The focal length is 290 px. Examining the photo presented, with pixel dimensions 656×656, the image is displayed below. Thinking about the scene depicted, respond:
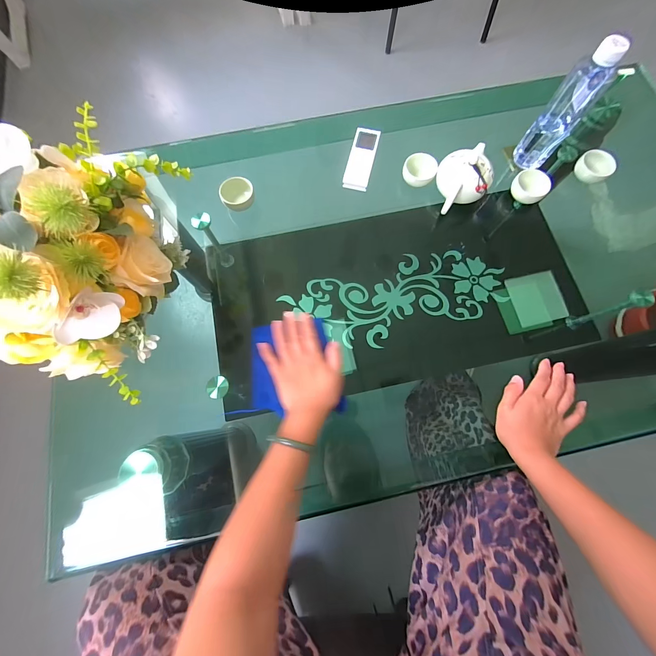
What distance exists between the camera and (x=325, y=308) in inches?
25.45

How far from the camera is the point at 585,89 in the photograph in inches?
17.72

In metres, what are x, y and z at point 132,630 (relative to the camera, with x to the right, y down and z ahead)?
(-0.213, 0.330, 0.320)

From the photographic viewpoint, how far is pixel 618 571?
0.262 m

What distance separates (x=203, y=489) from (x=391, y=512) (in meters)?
0.464

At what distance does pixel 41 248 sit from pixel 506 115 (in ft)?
2.975

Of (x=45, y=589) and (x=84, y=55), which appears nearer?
(x=45, y=589)

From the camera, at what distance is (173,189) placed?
30.66 inches

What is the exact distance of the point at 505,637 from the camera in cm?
32.2

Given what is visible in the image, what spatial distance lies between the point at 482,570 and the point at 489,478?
113 mm

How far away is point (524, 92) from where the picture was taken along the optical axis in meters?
0.647

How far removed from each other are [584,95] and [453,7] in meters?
1.349

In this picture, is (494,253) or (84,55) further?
(84,55)

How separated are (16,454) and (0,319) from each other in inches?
41.13

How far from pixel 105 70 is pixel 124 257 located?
1.814 m

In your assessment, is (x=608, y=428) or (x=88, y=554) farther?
(x=88, y=554)

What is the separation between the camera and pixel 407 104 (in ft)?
2.464

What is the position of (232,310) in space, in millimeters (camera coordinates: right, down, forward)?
(-209, -39, 643)

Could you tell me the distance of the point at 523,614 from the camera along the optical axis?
1.077 ft

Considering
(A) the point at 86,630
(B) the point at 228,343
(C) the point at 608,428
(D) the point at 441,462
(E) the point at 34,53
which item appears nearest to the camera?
(A) the point at 86,630

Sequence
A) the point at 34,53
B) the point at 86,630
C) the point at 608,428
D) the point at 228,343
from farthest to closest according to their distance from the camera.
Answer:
1. the point at 34,53
2. the point at 608,428
3. the point at 228,343
4. the point at 86,630

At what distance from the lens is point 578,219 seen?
1.092 m

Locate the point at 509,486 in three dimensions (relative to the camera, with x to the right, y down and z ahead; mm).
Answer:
(251, 218, 405)
